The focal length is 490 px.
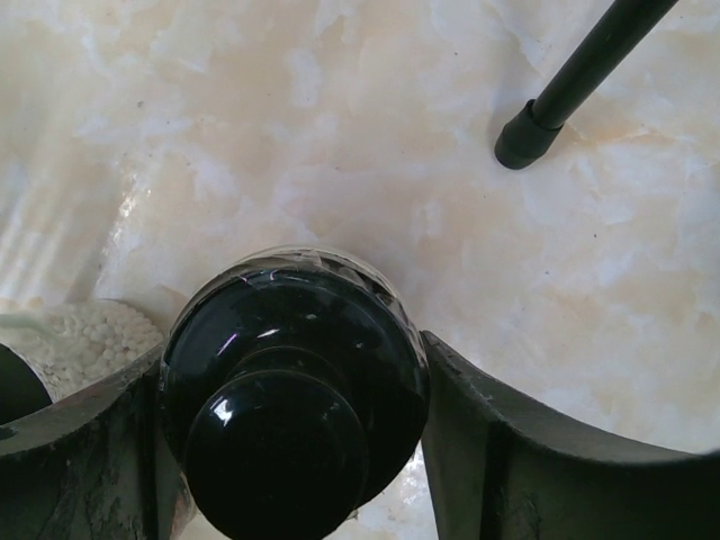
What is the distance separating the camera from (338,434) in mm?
76

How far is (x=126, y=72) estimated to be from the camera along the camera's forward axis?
20.3 cm

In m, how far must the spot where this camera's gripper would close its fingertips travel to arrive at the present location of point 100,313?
0.089

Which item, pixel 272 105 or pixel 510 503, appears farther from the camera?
pixel 272 105

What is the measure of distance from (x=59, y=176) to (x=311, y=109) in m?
0.114

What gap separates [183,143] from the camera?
20.4 centimetres

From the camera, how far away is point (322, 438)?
0.249ft

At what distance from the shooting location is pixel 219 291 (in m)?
0.098

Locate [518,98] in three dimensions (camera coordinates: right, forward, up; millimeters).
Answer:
(65, 209, 72)

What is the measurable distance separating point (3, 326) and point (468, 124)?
18.3cm

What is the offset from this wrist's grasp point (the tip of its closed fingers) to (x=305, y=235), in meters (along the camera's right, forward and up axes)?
(-0.007, 0.058, 0.036)

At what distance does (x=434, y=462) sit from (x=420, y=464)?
0.096m

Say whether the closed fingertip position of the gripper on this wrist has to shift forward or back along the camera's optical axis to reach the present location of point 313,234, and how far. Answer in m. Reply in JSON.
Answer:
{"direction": "forward", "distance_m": 0.059}

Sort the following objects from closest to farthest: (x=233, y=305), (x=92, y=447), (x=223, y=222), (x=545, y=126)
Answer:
1. (x=92, y=447)
2. (x=233, y=305)
3. (x=545, y=126)
4. (x=223, y=222)

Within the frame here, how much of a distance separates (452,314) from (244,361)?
13.5 centimetres

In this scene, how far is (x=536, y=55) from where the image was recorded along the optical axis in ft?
0.685

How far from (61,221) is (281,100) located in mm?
110

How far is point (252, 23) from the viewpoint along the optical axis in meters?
0.204

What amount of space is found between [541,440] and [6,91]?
0.246 meters

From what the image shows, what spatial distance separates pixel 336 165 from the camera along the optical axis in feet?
0.677

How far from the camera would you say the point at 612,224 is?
211 millimetres

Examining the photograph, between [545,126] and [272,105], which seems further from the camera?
[272,105]

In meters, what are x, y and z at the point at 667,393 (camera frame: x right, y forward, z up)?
(0.128, 0.213, -0.052)

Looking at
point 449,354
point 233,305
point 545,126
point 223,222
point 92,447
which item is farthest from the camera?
point 223,222

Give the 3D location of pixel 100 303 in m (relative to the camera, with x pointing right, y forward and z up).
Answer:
(-0.108, 0.193, -0.014)

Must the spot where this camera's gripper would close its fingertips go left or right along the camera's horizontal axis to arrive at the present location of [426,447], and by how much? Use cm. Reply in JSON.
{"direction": "right", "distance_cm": 3.4}
